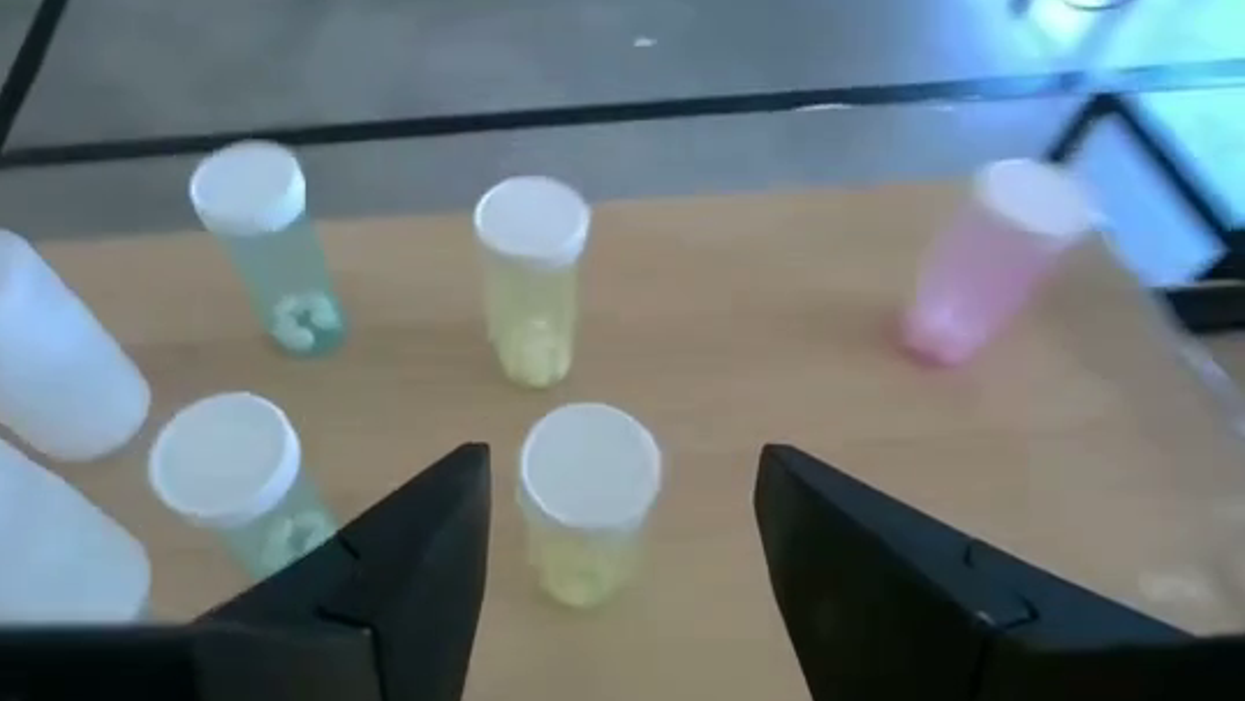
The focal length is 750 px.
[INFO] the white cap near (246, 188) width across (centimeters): 2.8
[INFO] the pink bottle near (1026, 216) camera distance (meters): 0.182
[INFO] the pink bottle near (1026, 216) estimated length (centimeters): 6.3
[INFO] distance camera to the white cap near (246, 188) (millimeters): 183
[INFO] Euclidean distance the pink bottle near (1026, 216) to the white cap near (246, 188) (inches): 7.5
